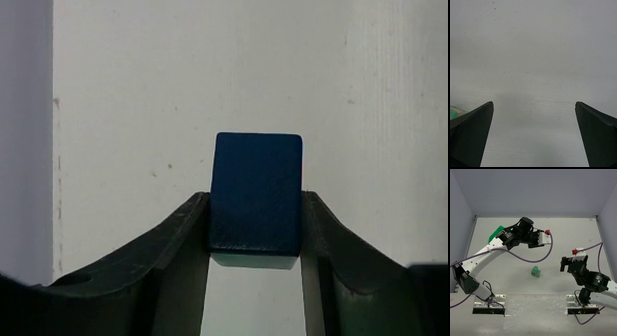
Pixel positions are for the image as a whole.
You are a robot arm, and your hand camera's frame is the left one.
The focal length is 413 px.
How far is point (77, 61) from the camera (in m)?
0.555
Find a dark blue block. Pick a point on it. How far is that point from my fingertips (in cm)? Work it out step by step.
Where the fingertips would meet: pixel (251, 223), depth ≈ 14.8 cm
Dark blue block: pixel (258, 200), depth ≈ 13.8 cm
Ahead = object depth − fingertip depth = 13.8 − 14.8 = -1.0 cm
Right of the fingertips ≈ 0.3 cm
Down from the fingertips ≈ -0.9 cm
Total distance = √(ahead² + right² + down²) = √((-1.0)² + 0.3² + (-0.9)²) = 1.4 cm
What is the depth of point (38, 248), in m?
0.589
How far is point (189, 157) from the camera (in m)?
0.488
